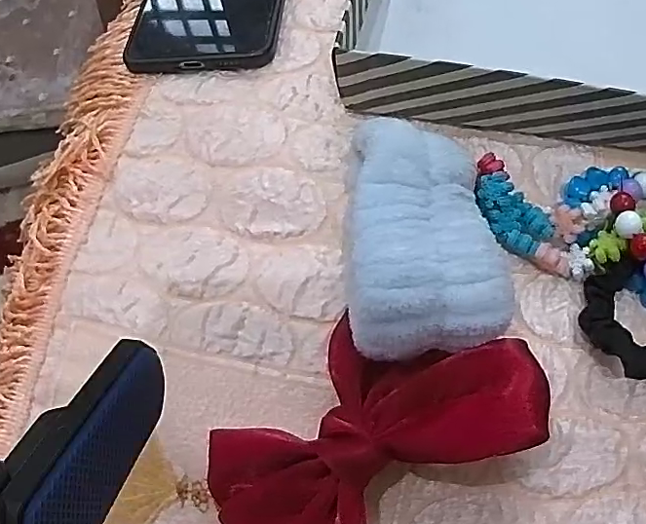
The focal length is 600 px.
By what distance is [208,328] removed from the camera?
0.22 m

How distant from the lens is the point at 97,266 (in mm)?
232

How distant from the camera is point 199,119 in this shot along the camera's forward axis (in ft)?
0.83

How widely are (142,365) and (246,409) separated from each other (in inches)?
3.75

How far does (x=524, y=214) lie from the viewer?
0.680 ft

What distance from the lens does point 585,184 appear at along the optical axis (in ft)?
0.69

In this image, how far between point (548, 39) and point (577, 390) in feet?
0.52

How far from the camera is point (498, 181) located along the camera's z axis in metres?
0.20

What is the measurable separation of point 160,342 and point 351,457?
3.31 inches

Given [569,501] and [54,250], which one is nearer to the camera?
[569,501]

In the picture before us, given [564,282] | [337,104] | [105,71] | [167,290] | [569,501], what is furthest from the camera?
[105,71]

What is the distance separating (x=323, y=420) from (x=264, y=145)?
0.12 m

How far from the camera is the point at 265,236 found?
0.754 feet

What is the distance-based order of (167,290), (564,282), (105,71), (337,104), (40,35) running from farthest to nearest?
(40,35) → (105,71) → (337,104) → (167,290) → (564,282)

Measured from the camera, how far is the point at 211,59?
0.862 feet

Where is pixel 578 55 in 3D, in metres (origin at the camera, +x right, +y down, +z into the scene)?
(0.115, -0.093, 0.243)

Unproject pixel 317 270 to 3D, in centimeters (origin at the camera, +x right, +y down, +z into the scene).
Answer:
(-0.2, 0.3, 22.1)

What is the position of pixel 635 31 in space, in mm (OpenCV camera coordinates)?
(149, -109, 245)

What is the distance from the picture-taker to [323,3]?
0.28 metres

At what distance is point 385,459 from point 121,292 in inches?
4.66

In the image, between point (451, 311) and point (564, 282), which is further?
point (564, 282)

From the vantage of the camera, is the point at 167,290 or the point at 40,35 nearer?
the point at 167,290

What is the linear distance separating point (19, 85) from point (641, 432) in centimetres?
74.5
